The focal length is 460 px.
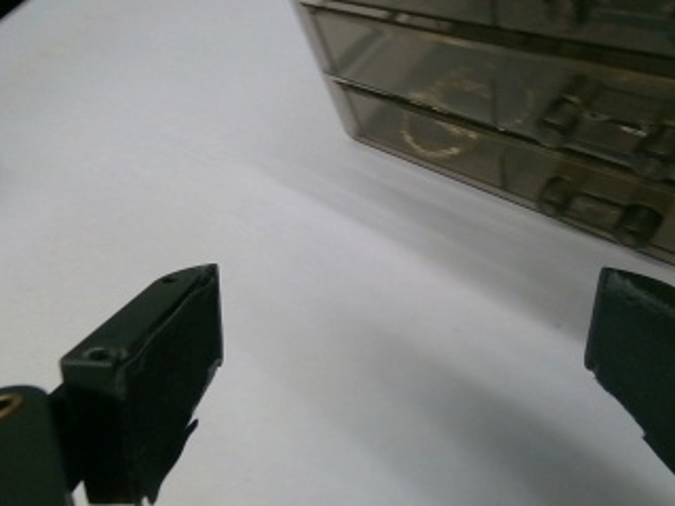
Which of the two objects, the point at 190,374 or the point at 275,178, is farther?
the point at 275,178

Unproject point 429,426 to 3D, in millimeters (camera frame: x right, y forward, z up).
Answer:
(28, 139, -53)

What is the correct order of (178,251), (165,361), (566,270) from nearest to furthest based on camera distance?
(165,361) < (566,270) < (178,251)

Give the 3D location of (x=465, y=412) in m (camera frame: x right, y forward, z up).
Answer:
(0.039, 0.137, -0.048)

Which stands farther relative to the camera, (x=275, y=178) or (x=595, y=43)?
(x=275, y=178)

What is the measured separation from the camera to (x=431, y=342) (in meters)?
0.153

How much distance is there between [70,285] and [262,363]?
124 millimetres

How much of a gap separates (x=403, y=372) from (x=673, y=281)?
0.088m

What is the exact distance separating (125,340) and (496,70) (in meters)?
0.115

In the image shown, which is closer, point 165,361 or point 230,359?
point 165,361

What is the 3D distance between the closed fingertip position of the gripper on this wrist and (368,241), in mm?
72

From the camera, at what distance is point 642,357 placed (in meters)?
0.078

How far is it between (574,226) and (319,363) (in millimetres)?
102

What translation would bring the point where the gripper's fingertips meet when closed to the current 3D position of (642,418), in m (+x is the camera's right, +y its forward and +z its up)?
(0.040, -0.033, -0.023)

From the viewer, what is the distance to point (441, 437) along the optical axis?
13.6 centimetres

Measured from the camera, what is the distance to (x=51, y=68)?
0.383 meters

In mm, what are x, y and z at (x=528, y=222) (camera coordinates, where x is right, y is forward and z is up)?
(69, 163, 11)

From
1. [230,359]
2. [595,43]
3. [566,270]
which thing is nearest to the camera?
[595,43]

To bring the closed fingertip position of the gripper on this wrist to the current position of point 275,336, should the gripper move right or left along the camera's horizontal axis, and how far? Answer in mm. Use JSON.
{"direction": "left", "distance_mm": 37}

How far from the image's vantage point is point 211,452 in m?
0.160

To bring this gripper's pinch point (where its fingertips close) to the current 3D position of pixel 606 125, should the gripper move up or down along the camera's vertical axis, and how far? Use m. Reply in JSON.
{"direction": "up", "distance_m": 0.039}

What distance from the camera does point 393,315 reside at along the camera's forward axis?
16.3cm

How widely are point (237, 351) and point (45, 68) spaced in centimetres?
34.9

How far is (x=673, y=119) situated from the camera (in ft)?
0.330

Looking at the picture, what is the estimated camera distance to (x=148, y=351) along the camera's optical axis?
66mm

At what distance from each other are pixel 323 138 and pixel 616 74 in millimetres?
142

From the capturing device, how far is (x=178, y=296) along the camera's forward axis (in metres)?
0.078
